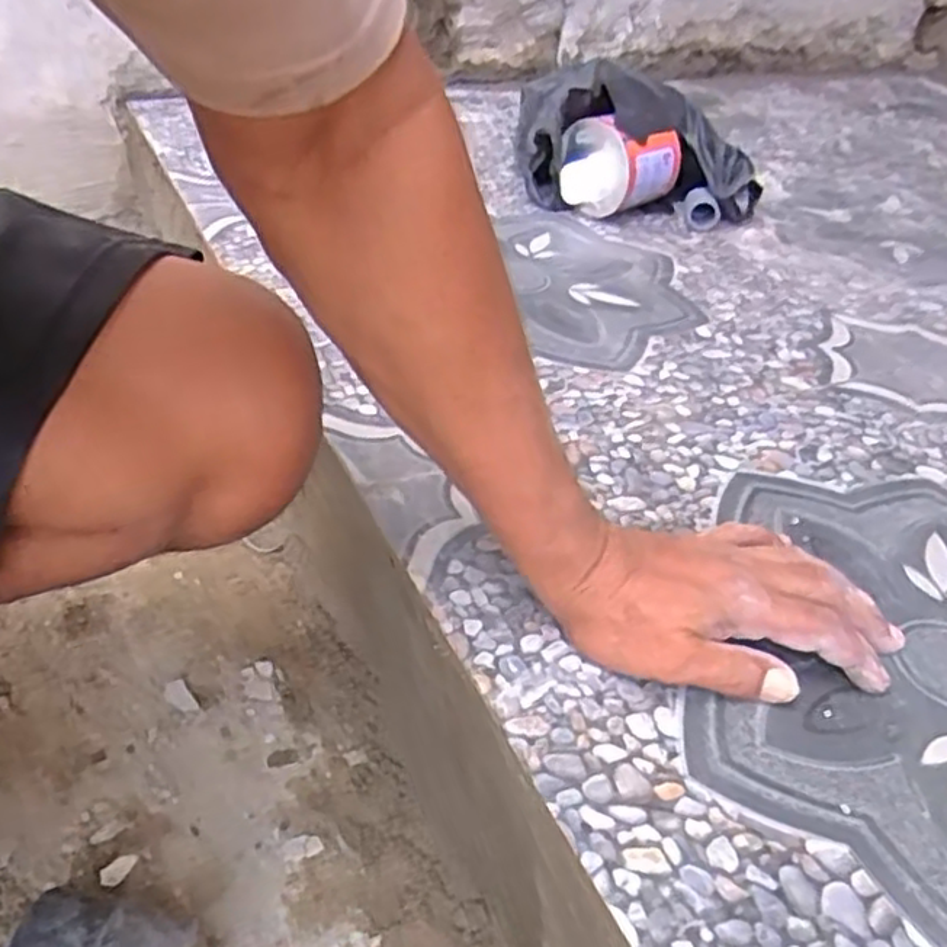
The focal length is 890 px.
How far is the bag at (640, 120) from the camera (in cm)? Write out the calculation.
Edge pixels: (515, 149), (754, 167)
Physical size ~ 25.8 cm
Size in the image = sqrt((754 - 515)**2 + (167 - 149)**2) = 240 px
Depth = focal length * physical size / size in the image = 890 * 25.8 / 240 = 95.7 cm
